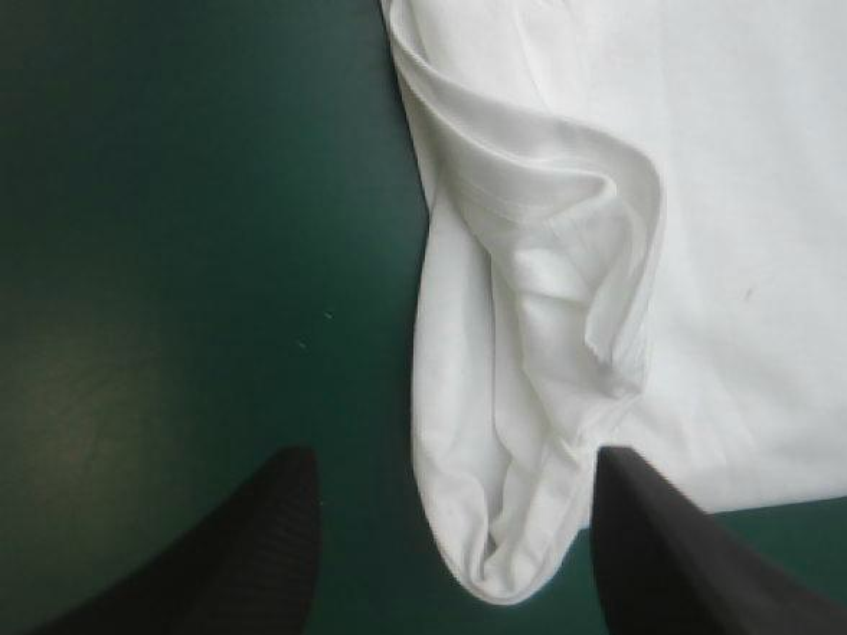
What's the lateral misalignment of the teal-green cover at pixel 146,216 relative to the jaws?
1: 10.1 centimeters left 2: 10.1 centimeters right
1

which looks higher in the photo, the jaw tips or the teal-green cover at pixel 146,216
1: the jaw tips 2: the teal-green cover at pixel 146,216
2

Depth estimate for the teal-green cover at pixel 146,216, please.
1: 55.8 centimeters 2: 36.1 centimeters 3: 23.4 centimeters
3

